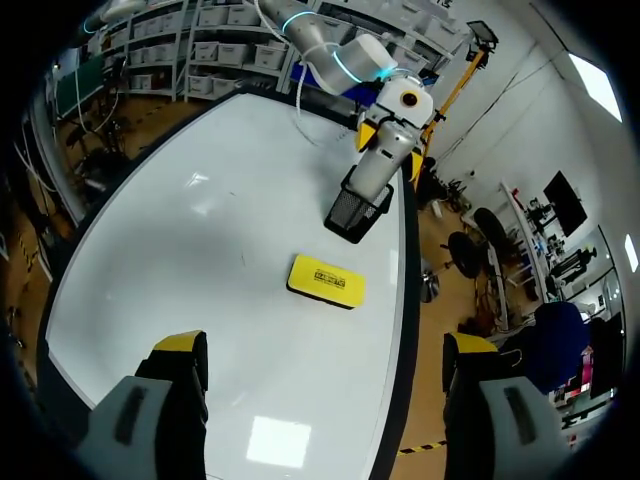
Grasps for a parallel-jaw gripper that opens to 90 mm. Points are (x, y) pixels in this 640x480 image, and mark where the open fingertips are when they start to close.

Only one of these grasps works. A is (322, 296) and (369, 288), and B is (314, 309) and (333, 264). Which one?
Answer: B

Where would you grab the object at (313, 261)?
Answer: [[322, 314], [331, 262]]

